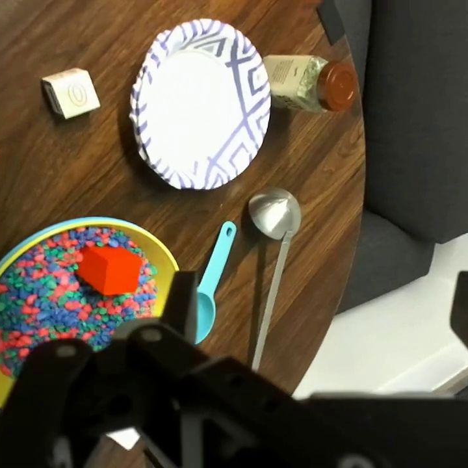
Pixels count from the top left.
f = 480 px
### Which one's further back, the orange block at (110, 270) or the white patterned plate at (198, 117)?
That would be the white patterned plate.

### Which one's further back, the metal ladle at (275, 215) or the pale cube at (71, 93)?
That would be the metal ladle.

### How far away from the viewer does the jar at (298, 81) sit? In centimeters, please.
I'd estimate 45.0 cm.

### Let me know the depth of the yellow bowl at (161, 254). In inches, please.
16.5 in or so.

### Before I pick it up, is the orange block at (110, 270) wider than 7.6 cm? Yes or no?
No.

